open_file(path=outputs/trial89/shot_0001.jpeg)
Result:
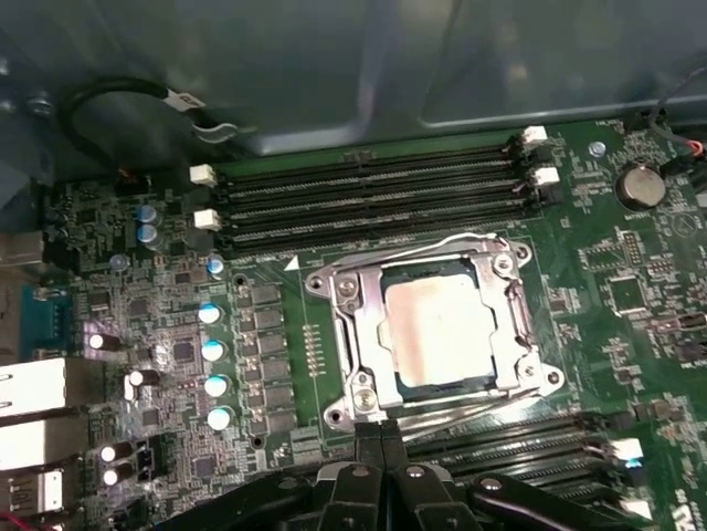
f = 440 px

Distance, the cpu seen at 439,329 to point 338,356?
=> 0.043 m
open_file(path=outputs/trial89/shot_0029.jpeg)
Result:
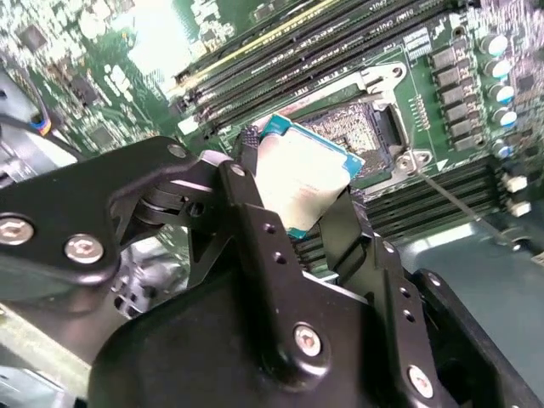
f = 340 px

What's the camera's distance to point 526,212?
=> 0.213 m
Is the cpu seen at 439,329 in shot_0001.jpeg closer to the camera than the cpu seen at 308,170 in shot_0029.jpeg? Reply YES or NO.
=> NO
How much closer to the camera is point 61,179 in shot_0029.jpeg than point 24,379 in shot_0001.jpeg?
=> 0.074 m
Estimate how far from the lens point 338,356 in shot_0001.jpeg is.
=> 0.183 m
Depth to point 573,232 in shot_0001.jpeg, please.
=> 0.204 m
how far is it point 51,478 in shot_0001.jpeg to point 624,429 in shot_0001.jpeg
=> 0.211 m
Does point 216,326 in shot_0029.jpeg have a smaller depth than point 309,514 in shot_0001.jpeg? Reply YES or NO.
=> YES
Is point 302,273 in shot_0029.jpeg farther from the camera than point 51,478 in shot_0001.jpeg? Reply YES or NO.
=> NO
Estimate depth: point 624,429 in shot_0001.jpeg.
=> 0.166 m
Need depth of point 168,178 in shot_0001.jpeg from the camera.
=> 0.198 m
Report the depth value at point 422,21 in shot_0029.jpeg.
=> 0.160 m
